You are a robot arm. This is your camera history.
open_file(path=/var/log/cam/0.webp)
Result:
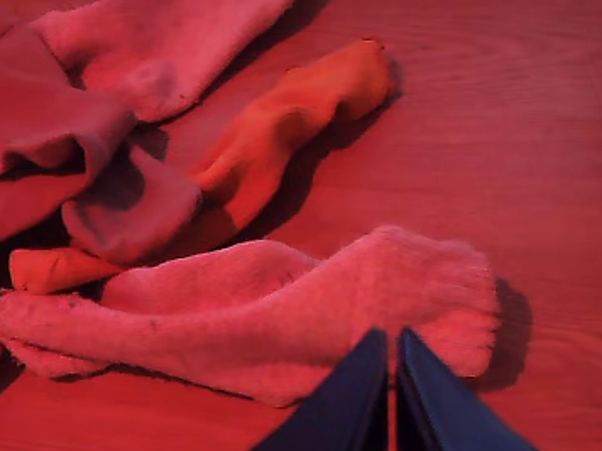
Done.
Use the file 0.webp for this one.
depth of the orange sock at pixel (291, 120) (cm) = 37.1
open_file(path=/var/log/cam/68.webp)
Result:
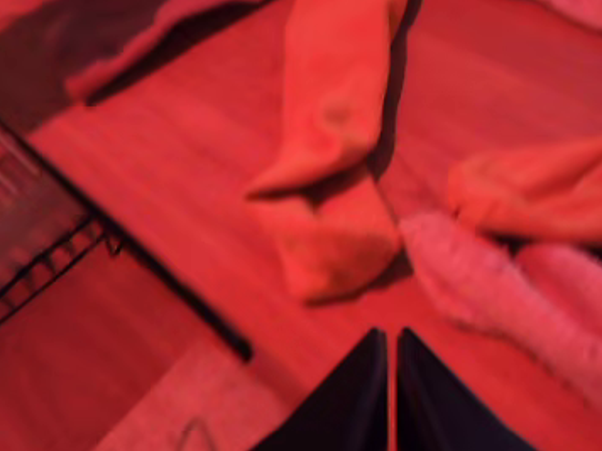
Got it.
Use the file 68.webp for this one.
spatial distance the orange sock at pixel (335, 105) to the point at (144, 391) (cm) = 99.6
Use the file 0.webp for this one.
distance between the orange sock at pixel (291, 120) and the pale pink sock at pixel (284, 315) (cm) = 12.5
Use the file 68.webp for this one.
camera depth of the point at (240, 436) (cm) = 115.2
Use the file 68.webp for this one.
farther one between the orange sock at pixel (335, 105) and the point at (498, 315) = orange sock at pixel (335, 105)
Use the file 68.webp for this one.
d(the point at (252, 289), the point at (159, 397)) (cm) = 95.3
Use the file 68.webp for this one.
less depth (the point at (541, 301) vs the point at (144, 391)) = point at (541, 301)
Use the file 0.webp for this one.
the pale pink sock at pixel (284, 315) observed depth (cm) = 27.8
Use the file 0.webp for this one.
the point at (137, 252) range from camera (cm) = 33.8
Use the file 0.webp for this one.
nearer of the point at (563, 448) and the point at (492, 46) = point at (563, 448)
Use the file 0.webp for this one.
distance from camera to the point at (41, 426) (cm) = 34.0
